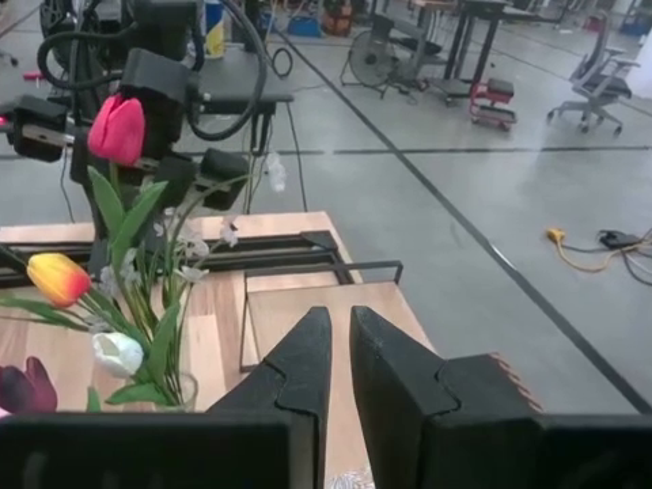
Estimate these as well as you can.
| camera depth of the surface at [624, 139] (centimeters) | 440.7 |
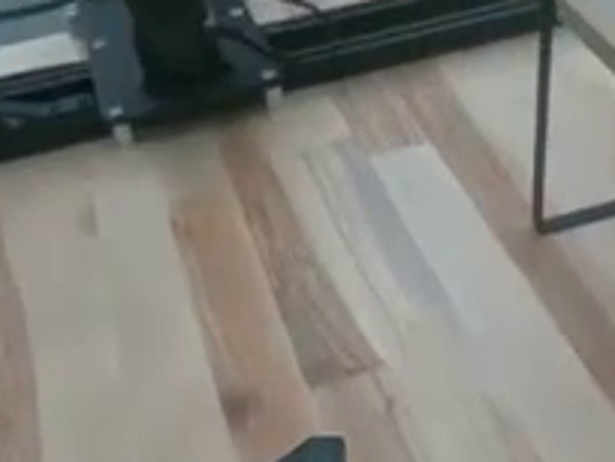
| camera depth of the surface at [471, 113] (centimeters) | 66.7 |
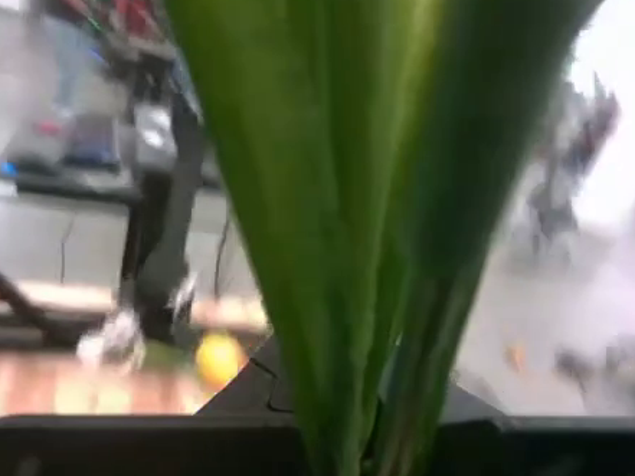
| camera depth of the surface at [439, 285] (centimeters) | 6.1 |
